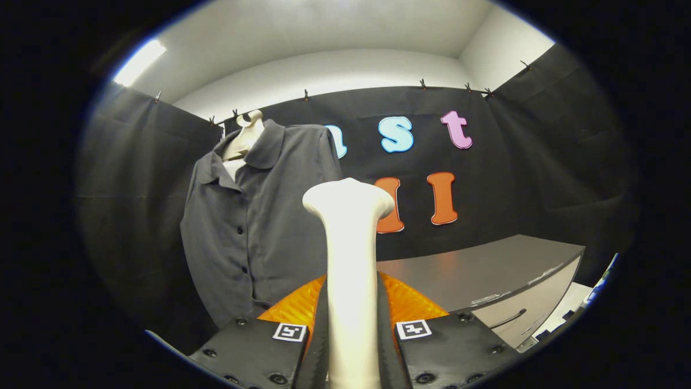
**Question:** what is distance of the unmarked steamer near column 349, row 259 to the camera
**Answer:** Looks like 4.7 in.

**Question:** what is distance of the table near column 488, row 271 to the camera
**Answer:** Looks like 12.2 in.

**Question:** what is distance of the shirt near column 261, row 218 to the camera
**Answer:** Looks like 14.2 in.

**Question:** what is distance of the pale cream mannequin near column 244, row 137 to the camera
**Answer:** Looks like 17.2 in.

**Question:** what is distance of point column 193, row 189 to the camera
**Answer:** Looks like 15.9 in.

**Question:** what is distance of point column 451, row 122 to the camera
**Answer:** Looks like 40.1 in.

